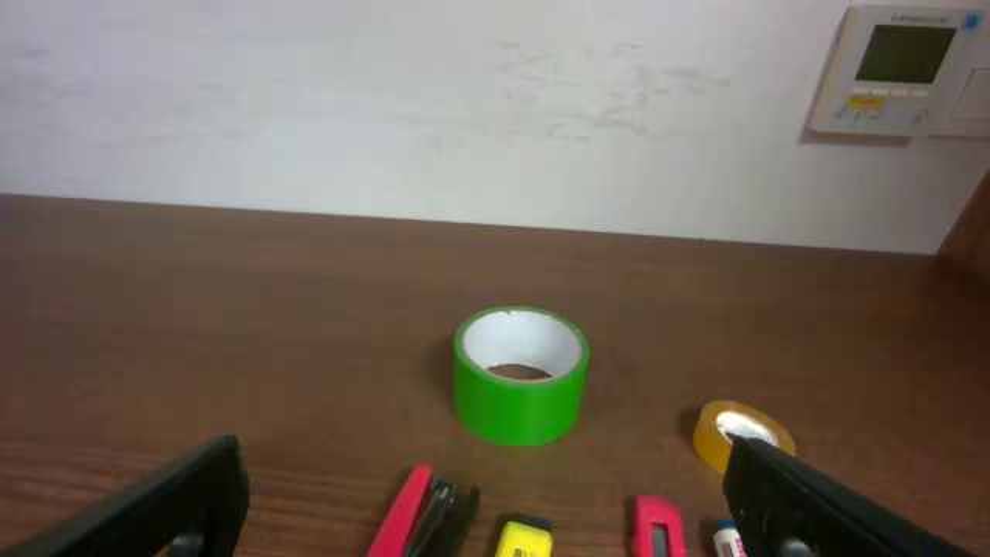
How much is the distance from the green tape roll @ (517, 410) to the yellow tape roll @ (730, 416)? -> about 0.144 m
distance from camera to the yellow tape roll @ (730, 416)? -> about 0.327 m
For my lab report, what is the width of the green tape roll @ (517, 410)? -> about 0.080 m
